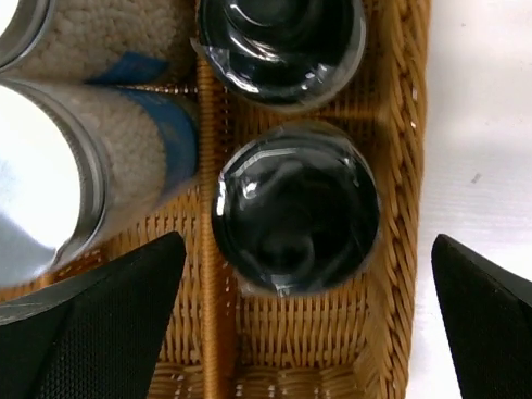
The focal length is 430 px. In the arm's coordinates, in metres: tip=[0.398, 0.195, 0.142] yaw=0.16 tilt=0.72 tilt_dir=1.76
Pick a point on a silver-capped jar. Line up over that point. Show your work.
Silver-capped jar: at (64, 9)
Going straight down, the gripper lands at: (306, 243)
Offset right in the image: about -0.068 m
Offset up in the image: about 0.073 m
Image right, in the arm's axes = (cos(yaw), sin(yaw)) = (cos(0.16), sin(0.16)) = (0.987, 0.159)
Image up, in the arm's axes = (-sin(yaw), cos(yaw)) = (-0.159, 0.987)
Move = offset right * image right + offset up * image up = -0.068 * (0.987, 0.159) + 0.073 * (-0.159, 0.987) = (-0.079, 0.061) m
Target = tip + move = (0.398, 0.195) + (-0.079, 0.061) = (0.319, 0.256) m
Length of the move = sqrt((-0.079)^2 + 0.061^2) = 0.100 m
Lined up to begin with (within 0.02 m)? 0.100 >= 0.02, so no
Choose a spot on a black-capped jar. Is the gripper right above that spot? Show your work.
Black-capped jar: at (283, 25)
Going straight down, the gripper lands at: (306, 243)
Offset right in the image: about -0.005 m
Offset up in the image: about 0.069 m
Image right, in the arm's axes = (cos(yaw), sin(yaw)) = (cos(0.16), sin(0.16)) = (0.987, 0.159)
Image up, in the arm's axes = (-sin(yaw), cos(yaw)) = (-0.159, 0.987)
Move = offset right * image right + offset up * image up = -0.005 * (0.987, 0.159) + 0.069 * (-0.159, 0.987) = (-0.016, 0.067) m
Target = tip + move = (0.398, 0.195) + (-0.016, 0.067) = (0.382, 0.262) m
Length of the move = sqrt((-0.016)^2 + 0.067^2) = 0.069 m
Lined up (within 0.02 m)? 0.069 >= 0.02, so no
